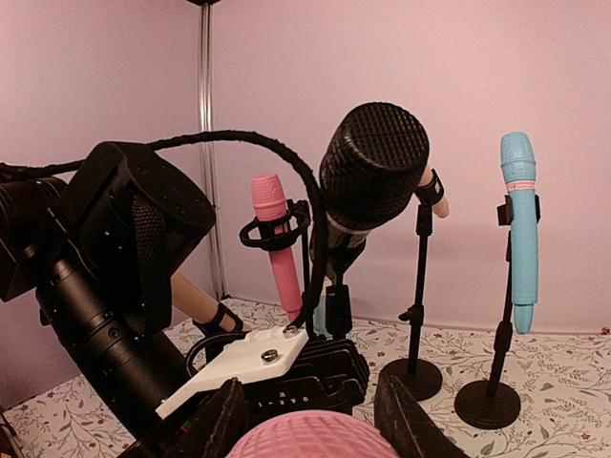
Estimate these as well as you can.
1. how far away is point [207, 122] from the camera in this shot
Depth: 91.0 centimeters.
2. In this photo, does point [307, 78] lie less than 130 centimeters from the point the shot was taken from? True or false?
true
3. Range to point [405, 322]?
I'd estimate 72.1 centimeters.
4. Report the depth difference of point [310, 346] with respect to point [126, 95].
Around -54.2 centimeters, I think.
